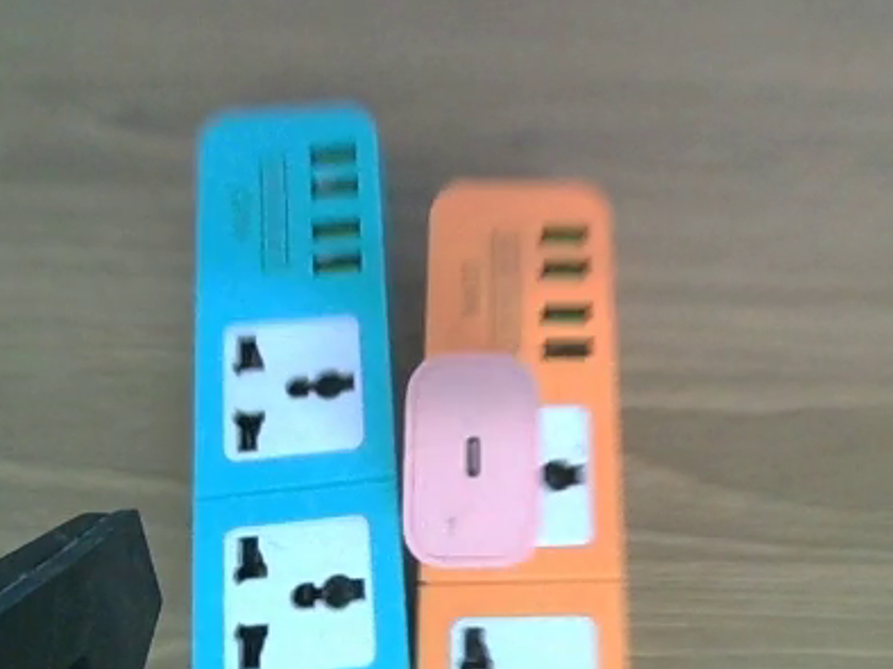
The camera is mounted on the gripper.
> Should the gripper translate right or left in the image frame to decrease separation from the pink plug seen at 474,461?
Left.
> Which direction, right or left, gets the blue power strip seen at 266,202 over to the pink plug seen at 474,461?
Right.
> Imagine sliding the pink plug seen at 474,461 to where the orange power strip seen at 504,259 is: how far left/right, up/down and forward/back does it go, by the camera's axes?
0.3cm right, then 3.9cm up, then 5.8cm forward.
